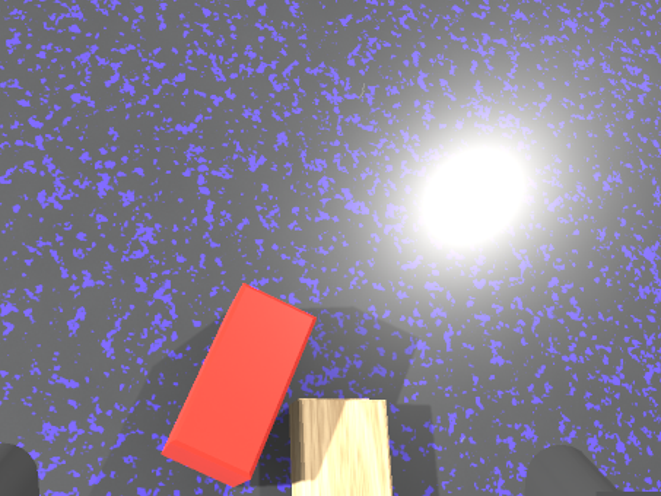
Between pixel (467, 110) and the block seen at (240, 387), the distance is 167 mm.
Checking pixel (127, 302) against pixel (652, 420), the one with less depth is pixel (127, 302).
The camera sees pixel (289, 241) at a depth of 286 mm.
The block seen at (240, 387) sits 228 mm from the camera.
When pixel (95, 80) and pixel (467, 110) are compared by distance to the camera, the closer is pixel (95, 80).
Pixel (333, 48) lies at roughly 324 mm from the camera.
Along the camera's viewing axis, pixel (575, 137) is 343 mm out.
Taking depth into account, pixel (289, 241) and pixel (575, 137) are 141 mm apart.
